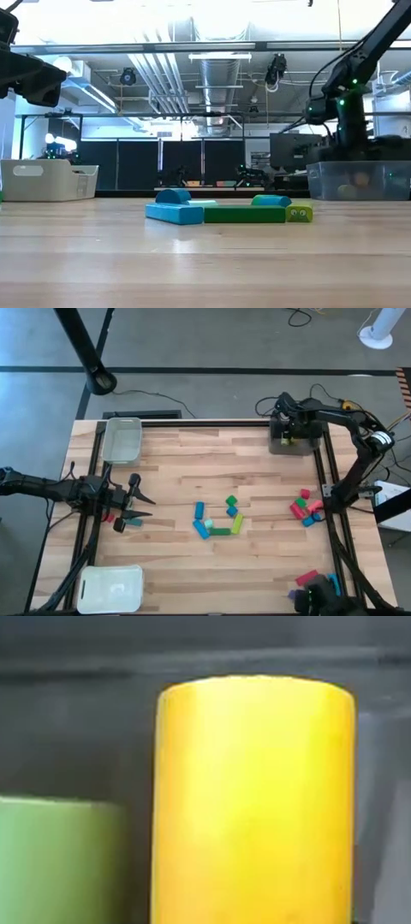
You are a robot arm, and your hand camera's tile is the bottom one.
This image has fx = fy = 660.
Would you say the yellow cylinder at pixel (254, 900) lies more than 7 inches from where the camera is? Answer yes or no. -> No.
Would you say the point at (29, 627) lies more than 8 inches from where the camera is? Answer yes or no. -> No.
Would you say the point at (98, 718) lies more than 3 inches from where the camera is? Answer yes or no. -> Yes.
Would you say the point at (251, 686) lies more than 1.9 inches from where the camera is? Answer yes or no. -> Yes.
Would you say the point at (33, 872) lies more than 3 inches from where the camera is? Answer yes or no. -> Yes.
